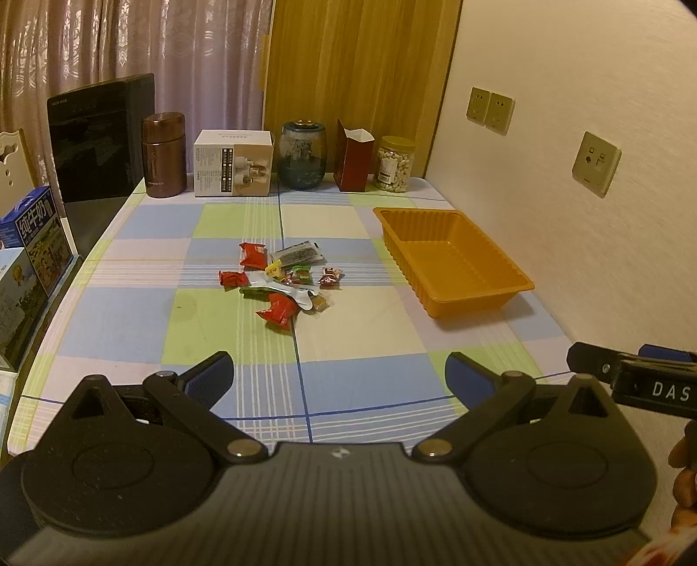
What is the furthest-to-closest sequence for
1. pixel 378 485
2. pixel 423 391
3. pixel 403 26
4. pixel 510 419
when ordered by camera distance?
pixel 403 26 → pixel 423 391 → pixel 510 419 → pixel 378 485

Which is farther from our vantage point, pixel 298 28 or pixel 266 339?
pixel 298 28

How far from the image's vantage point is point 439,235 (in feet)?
2.19

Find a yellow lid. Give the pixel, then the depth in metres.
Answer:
(398,143), 0.789 metres

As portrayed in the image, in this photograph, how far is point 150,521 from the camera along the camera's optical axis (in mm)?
35

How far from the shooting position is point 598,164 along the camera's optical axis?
385mm

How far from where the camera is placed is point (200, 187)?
692 millimetres

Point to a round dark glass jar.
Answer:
(303, 155)

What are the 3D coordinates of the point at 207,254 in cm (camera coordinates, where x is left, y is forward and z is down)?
(22.9, 54.0, -3.6)

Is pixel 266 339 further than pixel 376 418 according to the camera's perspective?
Yes

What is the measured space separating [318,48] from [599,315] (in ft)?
2.78

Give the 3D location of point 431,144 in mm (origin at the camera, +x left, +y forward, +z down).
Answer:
(-286, 917, -401)

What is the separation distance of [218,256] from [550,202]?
24.34 inches

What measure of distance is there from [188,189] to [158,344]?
49.4 cm

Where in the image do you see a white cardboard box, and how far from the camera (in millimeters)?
[232, 163], 677 millimeters

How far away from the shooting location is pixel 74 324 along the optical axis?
1.174 feet

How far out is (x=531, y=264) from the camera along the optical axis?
573 mm

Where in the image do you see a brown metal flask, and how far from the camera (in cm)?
[164,154], 62.9 cm

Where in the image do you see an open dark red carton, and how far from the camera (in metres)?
(353, 159), 0.760 metres

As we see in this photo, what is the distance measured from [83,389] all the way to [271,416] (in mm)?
283

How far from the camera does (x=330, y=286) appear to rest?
51.5 centimetres

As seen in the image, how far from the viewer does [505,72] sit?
0.56 m
